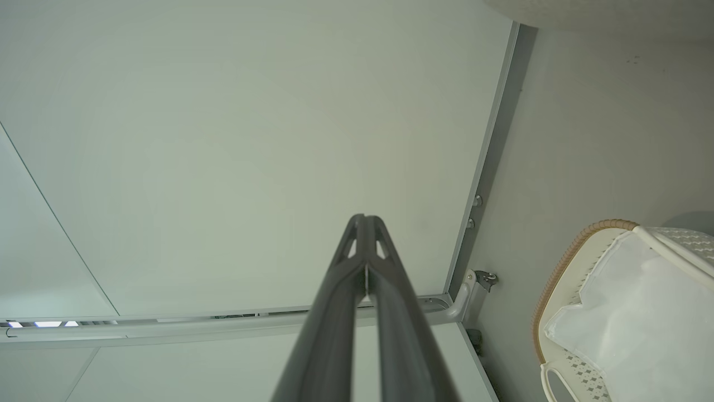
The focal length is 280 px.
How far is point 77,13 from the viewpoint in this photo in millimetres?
518

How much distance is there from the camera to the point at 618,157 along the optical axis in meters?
0.488

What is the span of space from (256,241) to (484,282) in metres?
0.752

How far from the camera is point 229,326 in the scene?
980 mm

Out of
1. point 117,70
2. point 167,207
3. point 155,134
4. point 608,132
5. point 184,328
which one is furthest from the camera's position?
point 184,328

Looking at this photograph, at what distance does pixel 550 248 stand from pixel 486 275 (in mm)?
269

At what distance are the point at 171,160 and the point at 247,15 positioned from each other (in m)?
0.402

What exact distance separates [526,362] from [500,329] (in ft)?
0.423

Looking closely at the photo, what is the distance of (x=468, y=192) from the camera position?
873 millimetres

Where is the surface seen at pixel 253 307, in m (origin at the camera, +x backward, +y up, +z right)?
(-1.046, -0.331, -0.404)

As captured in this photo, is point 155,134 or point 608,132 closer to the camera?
point 608,132

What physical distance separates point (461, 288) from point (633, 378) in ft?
1.846

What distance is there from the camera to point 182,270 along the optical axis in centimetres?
91.1

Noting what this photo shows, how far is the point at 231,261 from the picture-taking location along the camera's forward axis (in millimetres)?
912

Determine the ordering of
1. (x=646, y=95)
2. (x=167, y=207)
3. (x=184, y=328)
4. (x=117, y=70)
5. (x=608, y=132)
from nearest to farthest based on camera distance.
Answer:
(x=646, y=95), (x=608, y=132), (x=117, y=70), (x=167, y=207), (x=184, y=328)

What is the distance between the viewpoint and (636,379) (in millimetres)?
399

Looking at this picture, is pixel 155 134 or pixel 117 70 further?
pixel 155 134

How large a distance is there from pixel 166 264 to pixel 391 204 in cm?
76.6

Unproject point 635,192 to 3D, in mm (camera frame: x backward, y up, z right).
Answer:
(-461, 49, 486)

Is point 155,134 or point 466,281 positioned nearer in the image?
point 155,134

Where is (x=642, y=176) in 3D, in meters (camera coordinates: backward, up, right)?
(-0.447, 0.077, 0.485)

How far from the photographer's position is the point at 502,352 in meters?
0.883

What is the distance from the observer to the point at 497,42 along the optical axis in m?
0.640
